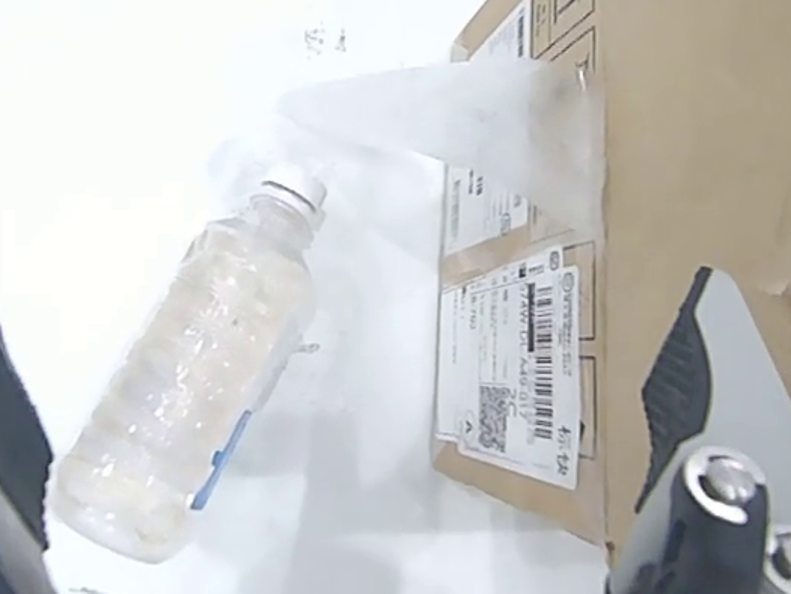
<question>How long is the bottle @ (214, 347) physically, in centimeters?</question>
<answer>About 18.5 centimetres</answer>
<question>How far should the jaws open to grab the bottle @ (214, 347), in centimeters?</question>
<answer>About 6.3 centimetres</answer>
